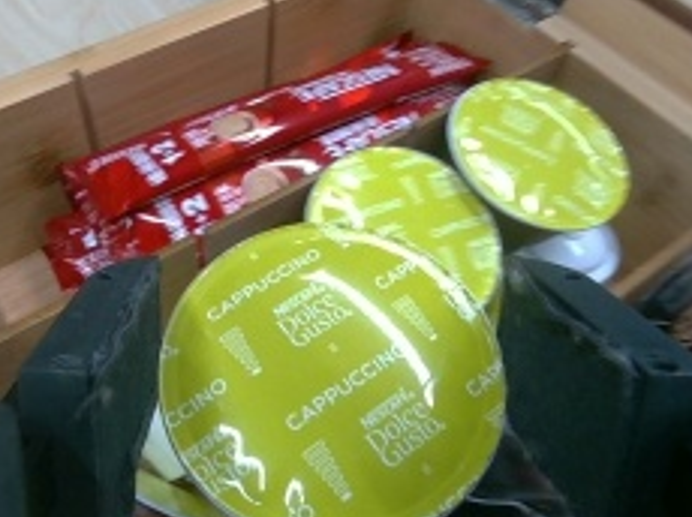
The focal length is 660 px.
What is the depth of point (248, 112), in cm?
20.8
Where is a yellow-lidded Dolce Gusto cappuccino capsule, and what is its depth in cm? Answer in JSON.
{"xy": [332, 371], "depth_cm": 8.7}
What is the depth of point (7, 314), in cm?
22.2
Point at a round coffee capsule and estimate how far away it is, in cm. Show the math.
Location: (537, 151)
Edges: (457, 100), (617, 207)
Size in pixels = √((617 - 457)² + (207 - 100)²) = 192 px
True size ≈ 5.3 cm
Depth = focal length × true size / size in pixels = 660 × 5.3 / 192 = 18.2 cm
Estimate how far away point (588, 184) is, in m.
0.181
